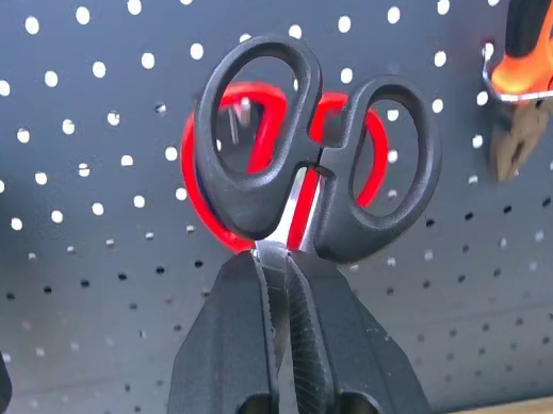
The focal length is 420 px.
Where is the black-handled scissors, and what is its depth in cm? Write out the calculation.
Pixel: (249, 201)
Endpoints: (196, 111), (430, 196)
Span in the image = √((430 − 196)² + (196 − 111)²) = 249 px
Actual span ≈ 6.4 cm
Distance from the camera = focal length × actual span ÷ span in the image = 420 × 6.4 ÷ 249 = 10.8 cm
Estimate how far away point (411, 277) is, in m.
0.258
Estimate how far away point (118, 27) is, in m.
0.183
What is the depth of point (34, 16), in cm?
18.0
